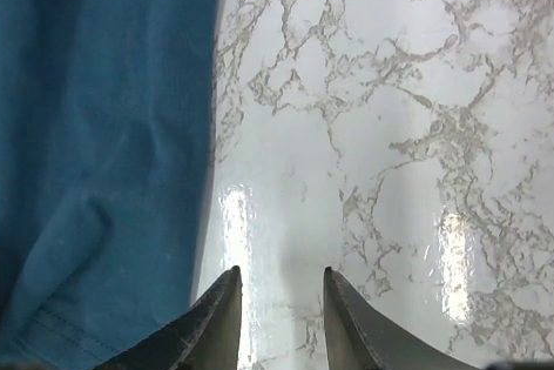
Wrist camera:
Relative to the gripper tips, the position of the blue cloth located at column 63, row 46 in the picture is higher.
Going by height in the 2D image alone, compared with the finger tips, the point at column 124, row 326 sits lower.
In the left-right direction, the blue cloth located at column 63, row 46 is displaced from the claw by 0.090 meters left.
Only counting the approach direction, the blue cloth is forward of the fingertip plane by 0.096 meters.
